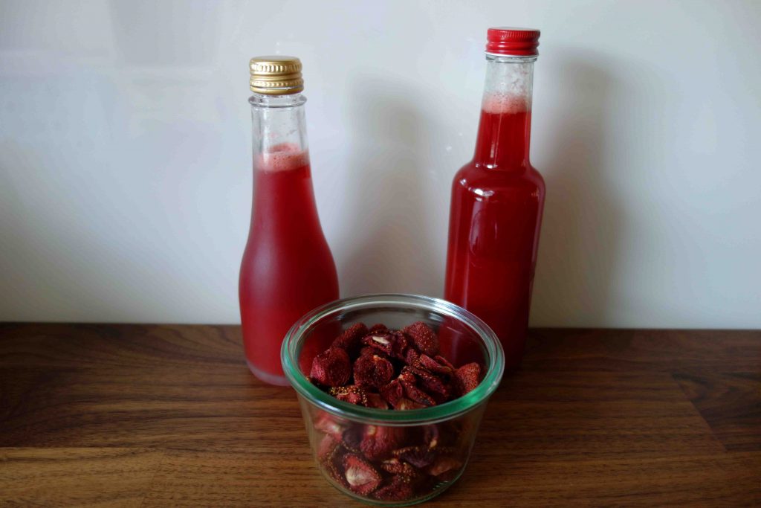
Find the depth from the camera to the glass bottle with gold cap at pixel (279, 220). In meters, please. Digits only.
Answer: 0.498
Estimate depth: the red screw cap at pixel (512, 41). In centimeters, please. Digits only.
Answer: 46.0
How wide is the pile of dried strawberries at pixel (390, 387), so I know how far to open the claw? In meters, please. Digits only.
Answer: 0.089
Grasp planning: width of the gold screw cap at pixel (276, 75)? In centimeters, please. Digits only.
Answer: 2.9
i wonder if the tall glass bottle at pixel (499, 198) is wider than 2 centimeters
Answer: Yes
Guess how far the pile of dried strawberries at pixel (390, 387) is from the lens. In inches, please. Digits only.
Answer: 17.7
